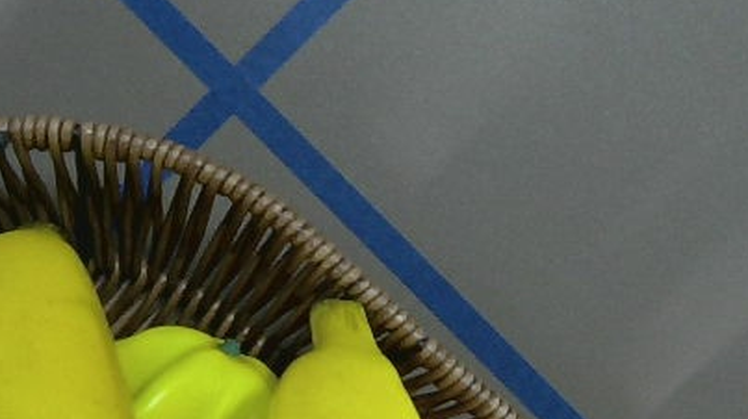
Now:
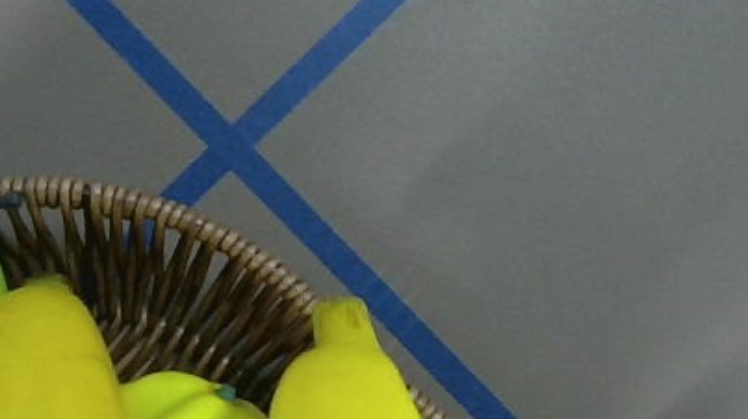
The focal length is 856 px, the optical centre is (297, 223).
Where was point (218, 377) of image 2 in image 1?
[222, 334]
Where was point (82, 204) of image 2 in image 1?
[72, 145]
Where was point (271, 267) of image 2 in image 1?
[277, 211]
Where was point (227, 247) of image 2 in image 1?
[229, 190]
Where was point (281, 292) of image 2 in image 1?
[288, 237]
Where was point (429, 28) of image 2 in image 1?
out of view
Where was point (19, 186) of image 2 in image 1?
[4, 126]
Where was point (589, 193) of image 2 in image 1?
[619, 135]
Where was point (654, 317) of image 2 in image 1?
[690, 268]
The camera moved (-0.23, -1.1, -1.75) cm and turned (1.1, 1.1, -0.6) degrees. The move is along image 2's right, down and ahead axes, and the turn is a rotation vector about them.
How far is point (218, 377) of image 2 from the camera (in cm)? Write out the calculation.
Match in image 1: (222, 334)
Lens distortion: small
With the camera's turn undone = (222, 334) rotated by (-1.1, -1.1, 0.6) degrees = (204, 350)
Parallax in y = 350 - 377 = -27 px
Pixels from centre = 350 - 223 = 127 px
Depth = (focal length * move down - pixels from centre * move ahead) / parallax = (856 * (-1.1) - 127 * (-1.75)) / (-27) = (-941.6 - (-222.25)) / (-27) = -719.35 / (-27) = 26.6 cm
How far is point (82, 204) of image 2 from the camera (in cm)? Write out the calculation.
Match in image 1: (72, 145)
Lens distortion: small
With the camera's turn undone = (72, 145) rotated by (-1.1, -1.1, 0.6) degrees = (55, 159)
Parallax in y = 159 - 204 = -45 px
Pixels from centre = 159 - 223 = -64 px
Depth = (focal length * move down - pixels from centre * move ahead) / parallax = (856 * (-1.1) - (-64) * (-1.75)) / (-45) = (-941.6 - 112) / (-45) = -1053.6 / (-45) = 23.4 cm
